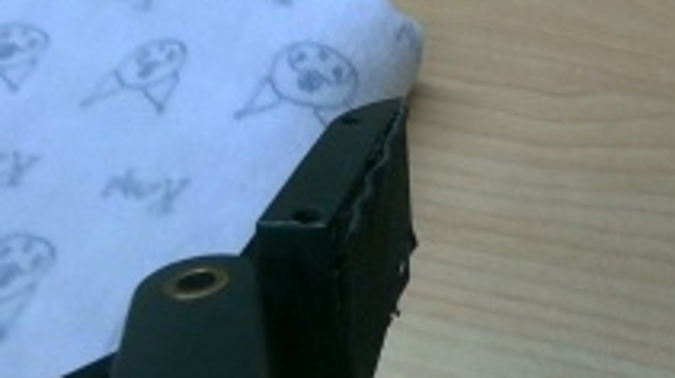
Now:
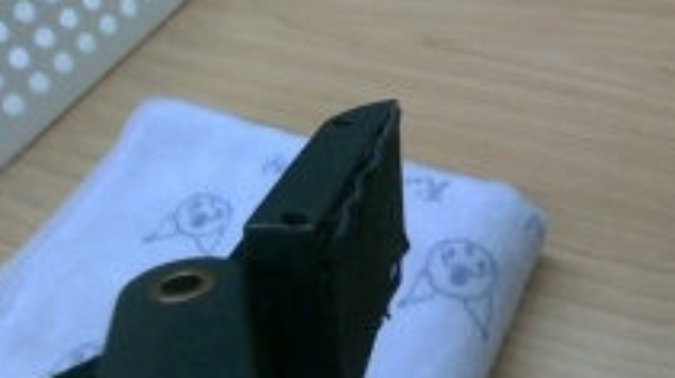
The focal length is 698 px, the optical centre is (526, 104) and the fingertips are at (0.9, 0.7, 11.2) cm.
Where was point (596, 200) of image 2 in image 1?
[487, 27]
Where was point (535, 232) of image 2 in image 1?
[408, 43]
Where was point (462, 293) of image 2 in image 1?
[312, 101]
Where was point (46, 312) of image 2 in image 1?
out of view
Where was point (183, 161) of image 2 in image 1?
out of view
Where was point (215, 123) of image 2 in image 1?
out of view
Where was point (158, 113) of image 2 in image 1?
out of view
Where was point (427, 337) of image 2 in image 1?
[266, 149]
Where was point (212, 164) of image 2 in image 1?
out of view
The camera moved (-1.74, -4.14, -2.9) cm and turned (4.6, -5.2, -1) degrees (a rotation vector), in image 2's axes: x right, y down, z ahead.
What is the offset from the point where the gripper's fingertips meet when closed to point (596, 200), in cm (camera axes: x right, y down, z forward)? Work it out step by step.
In image 1: (487, 27)
Lens distortion: small
With the camera's turn undone = (487, 27) rotated by (-4.6, 5.2, 1) degrees = (551, 83)
Disparity in y = 83 - 200 = -117 px
Pixels from centre = 83 - 104 = -21 px
Depth = (focal length * move down - pixels from centre * move ahead) / disparity = (698 * (-4.14) - (-21) * (-2.9)) / (-117) = (-2889.72 - 60.9) / (-117) = -2950.62 / (-117) = 25.2 cm
Right of the camera = (x - centre x) * depth / focal length = (596 - 526) * 25.2 / 698 = 2.5 cm
Down from the camera = (y - centre y) * depth / focal length = (200 - 104) * 25.2 / 698 = 3.5 cm
From the fingertips = (right, down, depth) - fingertips = (2.5, 3.5, 25.2) - (0.9, 0.7, 11.2) = (1.6, 2.8, 14.0) cm
Between the fingers? no
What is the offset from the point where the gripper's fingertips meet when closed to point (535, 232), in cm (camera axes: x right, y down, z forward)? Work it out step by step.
In image 1: (408, 43)
Lens distortion: small
With the camera's turn undone = (408, 43) rotated by (-4.6, 5.2, 1) degrees = (473, 98)
Disparity in y = 98 - 232 = -134 px
Pixels from centre = 98 - 104 = -6 px
Depth = (focal length * move down - pixels from centre * move ahead) / disparity = (698 * (-4.14) - (-6) * (-2.9)) / (-134) = (-2889.72 - 17.4) / (-134) = -2907.12 / (-134) = 21.7 cm
Right of the camera = (x - centre x) * depth / focal length = (535 - 526) * 21.7 / 698 = 0.3 cm
Down from the camera = (y - centre y) * depth / focal length = (232 - 104) * 21.7 / 698 = 4.0 cm
From the fingertips = (right, down, depth) - fingertips = (0.3, 4.0, 21.7) - (0.9, 0.7, 11.2) = (-0.6, 3.3, 10.5) cm
Between the fingers? no
